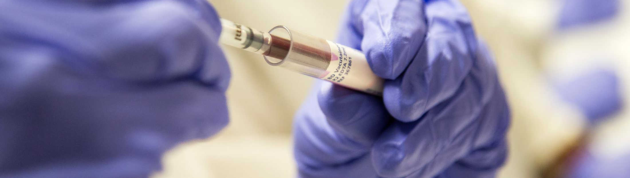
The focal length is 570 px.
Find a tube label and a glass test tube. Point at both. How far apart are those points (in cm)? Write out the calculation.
Tube label: at (351, 70), depth ≈ 26.0 cm
Glass test tube: at (306, 55), depth ≈ 24.3 cm
Offset across the image ≈ 2.1 cm
Depth offset = 26.0 − 24.3 = 1.7 cm
Distance = √(offset across the image² + depth offset²) = √(2.1² + 1.7²) = 2.7 cm
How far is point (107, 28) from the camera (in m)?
0.183
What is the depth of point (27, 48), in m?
0.173
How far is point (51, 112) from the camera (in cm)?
17.5
